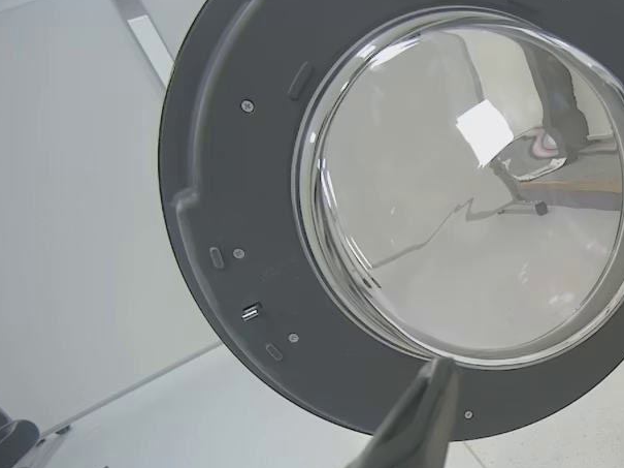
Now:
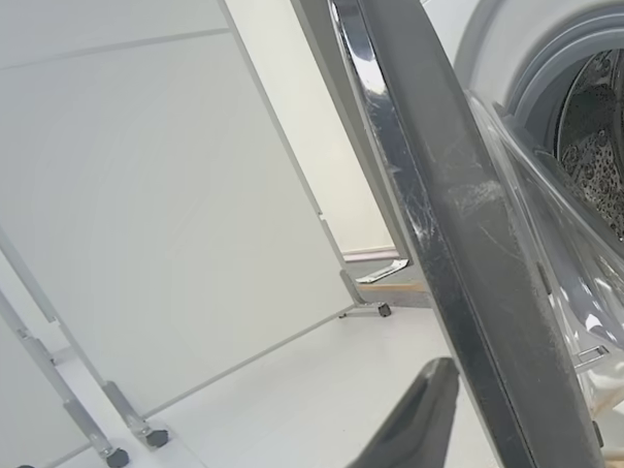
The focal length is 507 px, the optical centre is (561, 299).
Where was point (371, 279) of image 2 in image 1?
[530, 177]
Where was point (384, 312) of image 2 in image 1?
[540, 210]
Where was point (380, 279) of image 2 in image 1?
[538, 177]
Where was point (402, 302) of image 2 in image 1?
[559, 201]
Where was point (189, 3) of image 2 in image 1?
out of view
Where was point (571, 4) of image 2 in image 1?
out of view
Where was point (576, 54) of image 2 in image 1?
out of view
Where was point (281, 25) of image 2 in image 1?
out of view
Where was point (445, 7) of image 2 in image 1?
out of view
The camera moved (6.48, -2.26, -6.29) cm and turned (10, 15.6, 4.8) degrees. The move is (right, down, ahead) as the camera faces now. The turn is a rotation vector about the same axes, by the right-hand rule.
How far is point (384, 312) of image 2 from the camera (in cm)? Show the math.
Match in image 1: (540, 210)
Lens distortion: small
Corrected for the turn = (540, 210) rotated by (-10, -15.6, -4.8) degrees = (394, 306)
Shift in x = 394 - 384 = 10 px
Pixels from centre = 394 - 561 = -167 px
Depth = (focal length * move right - pixels from centre * move ahead) / shift = (507 * 6.48 - (-167) * (-6.29)) / 10 = (3285.36 - 1050.43) / 10 = 2234.93 / 10 = 223.5 cm
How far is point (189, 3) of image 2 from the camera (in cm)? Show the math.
Match in image 1: out of view, so can't triangulate
Depth ~ 170.5 cm
